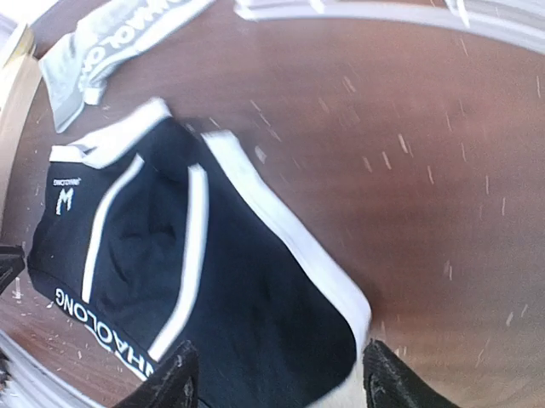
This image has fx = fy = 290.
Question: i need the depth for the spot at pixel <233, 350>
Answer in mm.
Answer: Somewhere near 178 mm.

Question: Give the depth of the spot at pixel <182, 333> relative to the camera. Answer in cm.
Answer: Depth: 18.8 cm.

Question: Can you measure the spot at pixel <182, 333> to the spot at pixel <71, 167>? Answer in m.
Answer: About 0.209 m apart.

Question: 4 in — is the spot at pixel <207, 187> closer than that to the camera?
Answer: No.

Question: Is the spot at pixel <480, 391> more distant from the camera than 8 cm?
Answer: Yes.

